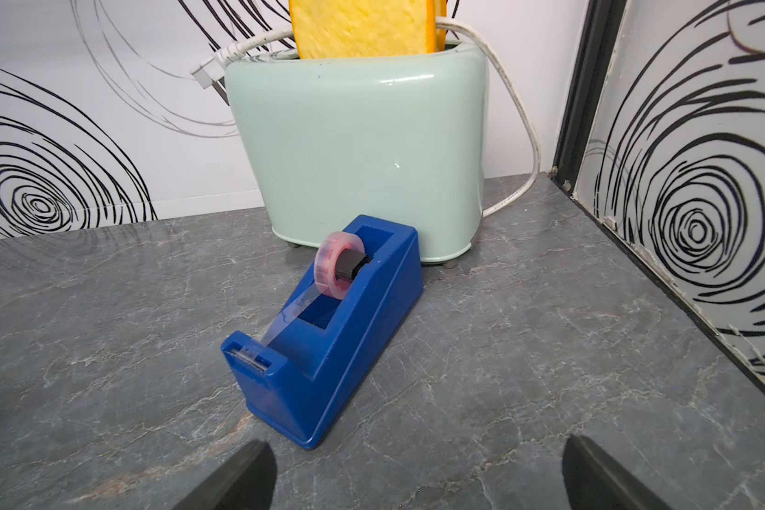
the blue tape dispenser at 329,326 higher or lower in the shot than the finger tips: Higher
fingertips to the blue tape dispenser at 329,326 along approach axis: 100 mm
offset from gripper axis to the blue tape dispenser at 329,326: Left by 58 mm and down by 26 mm
